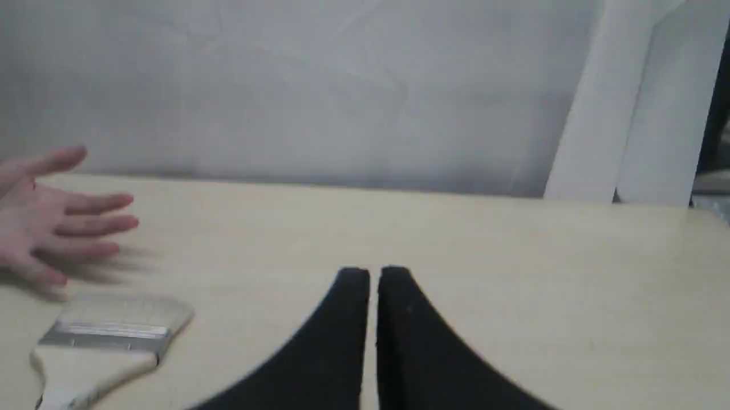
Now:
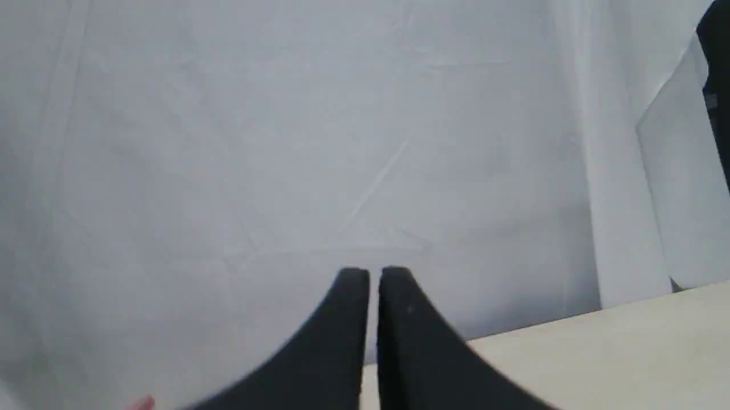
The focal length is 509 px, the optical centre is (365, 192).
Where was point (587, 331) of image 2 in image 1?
[524, 211]
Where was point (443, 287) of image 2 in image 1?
[405, 136]
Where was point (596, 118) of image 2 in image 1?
[617, 7]
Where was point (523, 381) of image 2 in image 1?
[454, 237]
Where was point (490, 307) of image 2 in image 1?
[442, 168]
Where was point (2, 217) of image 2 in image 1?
out of view
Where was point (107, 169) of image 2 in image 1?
out of view
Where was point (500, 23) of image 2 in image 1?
out of view
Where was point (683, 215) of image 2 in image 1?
[654, 132]
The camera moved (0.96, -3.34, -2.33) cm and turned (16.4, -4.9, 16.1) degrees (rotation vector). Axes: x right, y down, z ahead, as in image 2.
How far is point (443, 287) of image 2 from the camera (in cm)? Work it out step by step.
Same point in image 1: (405, 136)
Lens distortion: small
Without the rotation = (405, 136) rotated by (-16.4, 4.9, -16.1) degrees = (453, 266)
Disparity in y = 266 - 287 = -21 px
Pixels from centre = 266 - 192 = 74 px
Depth = (focal length × move down - pixels from centre × move ahead) / disparity = (509 × (-3.34) - 74 × (-2.33)) / (-21) = (-1700.06 - (-172.42)) / (-21) = -1527.64 / (-21) = 72.7 cm
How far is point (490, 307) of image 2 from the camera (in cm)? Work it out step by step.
Same point in image 1: (442, 168)
Lens distortion: small
Without the rotation = (442, 168) rotated by (-16.4, 4.9, -16.1) degrees = (500, 287)
Disparity in y = 287 - 307 = -20 px
Pixels from centre = 287 - 192 = 95 px
Depth = (focal length × move down - pixels from centre × move ahead) / disparity = (509 × (-3.34) - 95 × (-2.33)) / (-20) = (-1700.06 - (-221.35)) / (-20) = -1478.71 / (-20) = 73.9 cm
